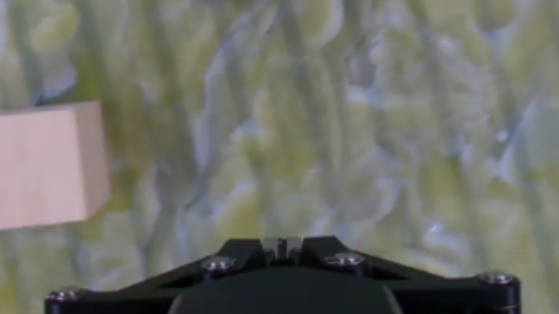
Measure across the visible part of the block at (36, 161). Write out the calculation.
Physical size ≈ 6.2 cm
Endpoints: (29, 110), (45, 224)
Size in the image = sqrt((45 - 29)^2 + (224 - 110)^2) = 115 px
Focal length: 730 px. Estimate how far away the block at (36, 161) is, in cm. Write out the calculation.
Distance = focal length * physical size / size in the image = 730 * 6.2 / 115 = 39.4 cm
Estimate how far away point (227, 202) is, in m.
0.457
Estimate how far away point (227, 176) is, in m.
0.456
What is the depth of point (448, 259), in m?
0.460
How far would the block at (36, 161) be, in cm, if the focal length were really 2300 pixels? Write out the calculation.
Distance = focal length * physical size / size in the image = 2300 * 6.2 / 115 = 124.0 cm
